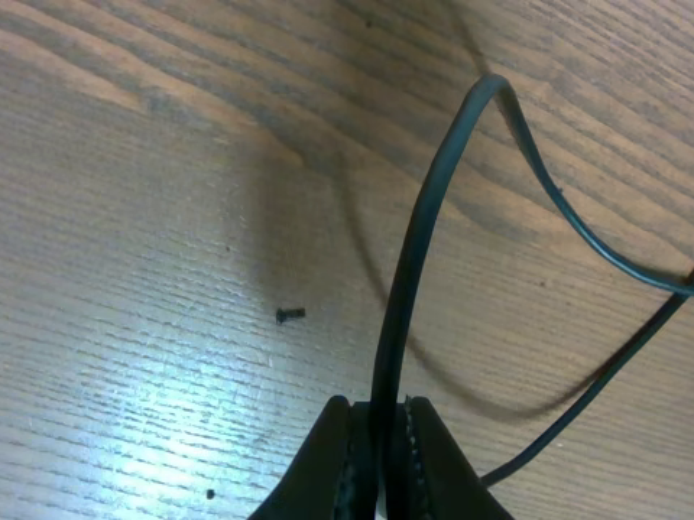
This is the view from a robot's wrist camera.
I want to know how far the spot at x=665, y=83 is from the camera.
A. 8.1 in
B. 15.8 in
A
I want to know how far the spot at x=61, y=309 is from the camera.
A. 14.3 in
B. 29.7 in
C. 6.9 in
C
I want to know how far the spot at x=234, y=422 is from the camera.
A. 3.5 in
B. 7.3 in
B
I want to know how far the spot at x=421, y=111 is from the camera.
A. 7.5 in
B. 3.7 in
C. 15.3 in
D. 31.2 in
A
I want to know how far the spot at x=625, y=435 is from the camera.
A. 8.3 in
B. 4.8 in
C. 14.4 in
A
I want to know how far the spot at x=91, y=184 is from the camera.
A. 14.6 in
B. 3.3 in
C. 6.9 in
C
